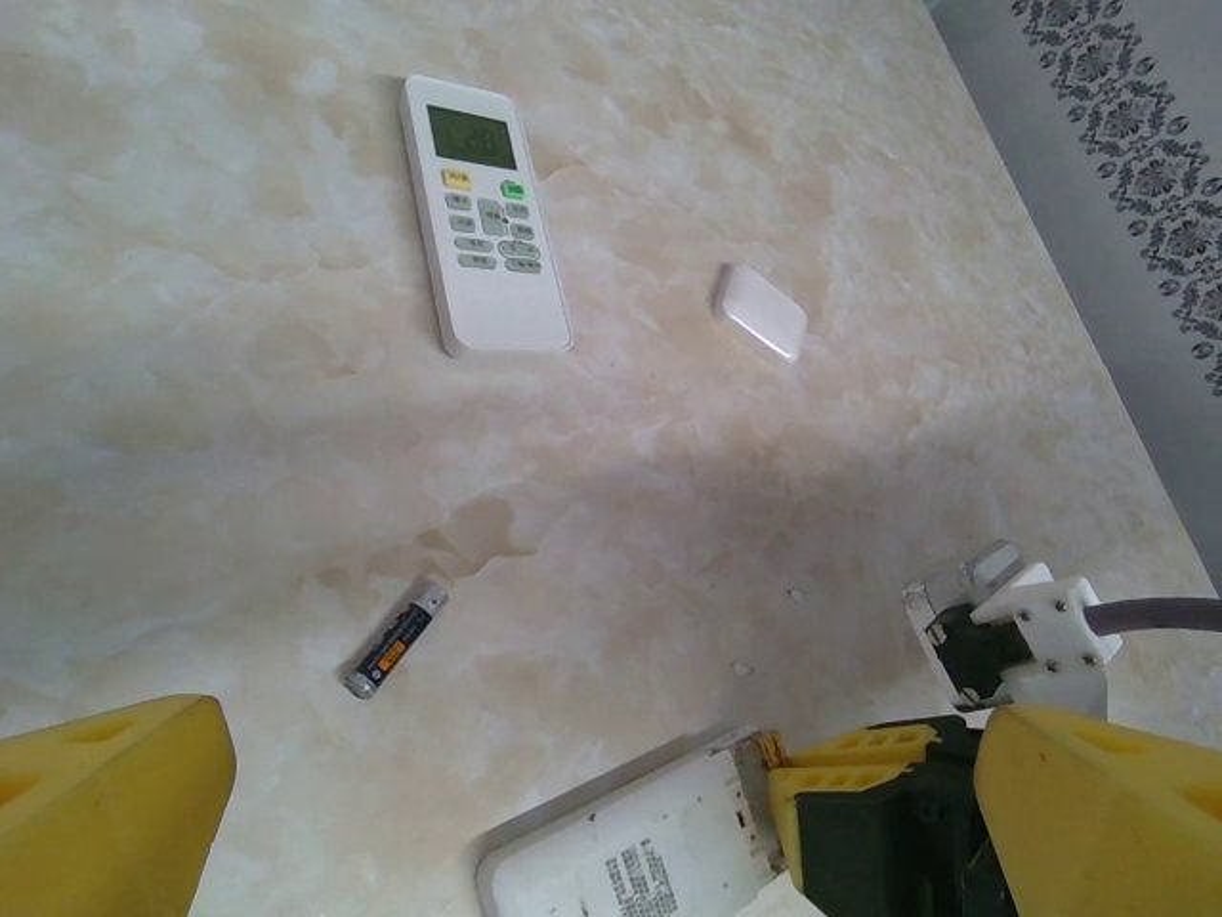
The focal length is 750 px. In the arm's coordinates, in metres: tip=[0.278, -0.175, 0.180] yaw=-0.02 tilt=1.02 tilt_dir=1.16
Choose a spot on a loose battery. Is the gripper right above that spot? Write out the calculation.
Loose battery: pixel (396, 640)
Where the gripper would land: (309, 787)
Offset right in the image ≈ 0.018 m
Offset up in the image ≈ 0.044 m
Image right, in the arm's axes = (cos(yaw), sin(yaw)) = (cos(-0.02), sin(-0.02)) = (1.000, -0.020)
Image up, in the arm's axes = (-sin(yaw), cos(yaw)) = (0.020, 1.000)
Move = offset right × image right + offset up × image up = 0.018 × (1.000, -0.020) + 0.044 × (0.020, 1.000) = (0.019, 0.044) m
Target = tip + move = (0.278, -0.175) + (0.019, 0.044) = (0.297, -0.131) m
Length of the move = √(0.019² + 0.044²) = 0.048 m
Lined up (within 0.02 m)? 0.048 ≥ 0.02, so no
